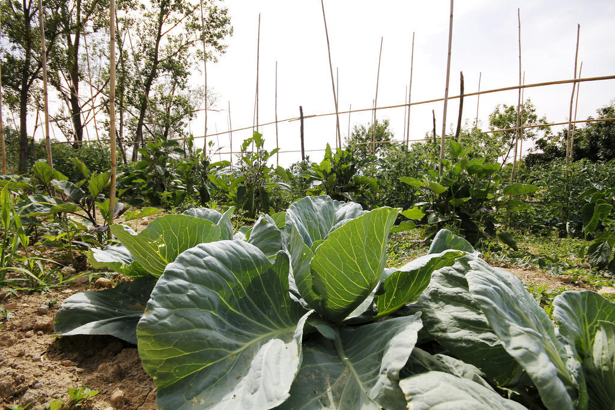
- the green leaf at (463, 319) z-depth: 23.0 in.
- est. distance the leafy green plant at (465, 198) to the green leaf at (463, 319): 48.9 in.
